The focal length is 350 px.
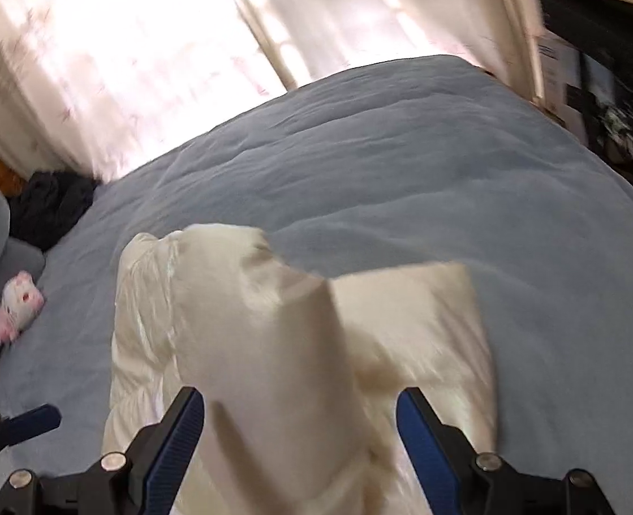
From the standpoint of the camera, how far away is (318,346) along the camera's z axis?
121 millimetres

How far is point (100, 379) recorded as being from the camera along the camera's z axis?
43.2cm

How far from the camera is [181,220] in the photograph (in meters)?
0.673

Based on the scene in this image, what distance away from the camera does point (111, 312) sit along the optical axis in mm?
554

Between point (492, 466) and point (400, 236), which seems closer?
point (492, 466)

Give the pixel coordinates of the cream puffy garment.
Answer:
(276, 364)

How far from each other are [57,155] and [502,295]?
1.746 metres

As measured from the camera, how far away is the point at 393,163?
0.516 m

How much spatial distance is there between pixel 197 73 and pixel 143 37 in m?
0.270

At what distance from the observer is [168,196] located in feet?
2.664

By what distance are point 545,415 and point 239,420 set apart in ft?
0.729

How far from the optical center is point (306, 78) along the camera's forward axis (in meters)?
1.134

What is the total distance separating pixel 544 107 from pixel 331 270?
104.7cm

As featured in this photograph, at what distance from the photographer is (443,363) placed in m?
0.166

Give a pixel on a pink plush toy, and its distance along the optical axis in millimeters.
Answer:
(16,305), 699 millimeters

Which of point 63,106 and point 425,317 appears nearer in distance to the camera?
point 425,317

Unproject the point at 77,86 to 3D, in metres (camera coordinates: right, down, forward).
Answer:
(-0.966, -0.755, 1.062)

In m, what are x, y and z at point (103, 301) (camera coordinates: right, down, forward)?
(-0.428, 0.077, 0.601)
